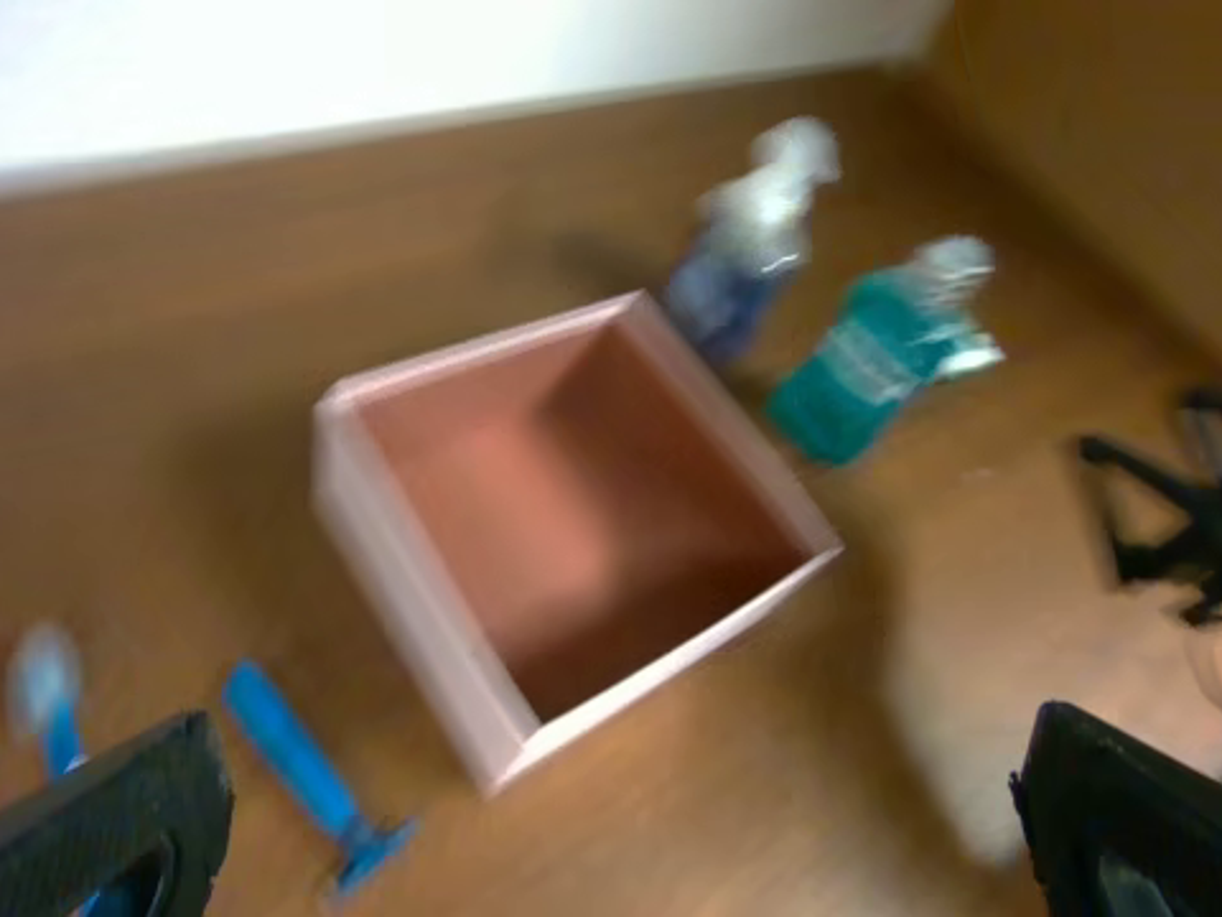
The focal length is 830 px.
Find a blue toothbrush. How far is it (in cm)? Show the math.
Pixel: (263, 714)
Endpoints: (224, 699), (379, 865)
Apparent size = sqrt((379 - 224)^2 + (865 - 699)^2) = 227 px
Actual size: about 10.6 cm
Distance = focal length * actual size / apparent size = 830 * 10.6 / 227 = 38.8 cm
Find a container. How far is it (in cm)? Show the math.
Pixel: (574, 520)
Endpoints: (377, 611), (721, 393)
Apparent size = sqrt((721 - 377)^2 + (611 - 393)^2) = 407 px
Actual size: about 22.5 cm
Distance = focal length * actual size / apparent size = 830 * 22.5 / 407 = 45.9 cm
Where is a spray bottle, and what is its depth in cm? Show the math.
Pixel: (749, 253)
Endpoints: (703, 199), (800, 265)
Apparent size = sqrt((800 - 703)^2 + (265 - 199)^2) = 117 px
Actual size: about 8.3 cm
Distance = focal length * actual size / apparent size = 830 * 8.3 / 117 = 58.9 cm
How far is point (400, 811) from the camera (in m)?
0.385
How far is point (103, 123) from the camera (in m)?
0.535
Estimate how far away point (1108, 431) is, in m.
0.723
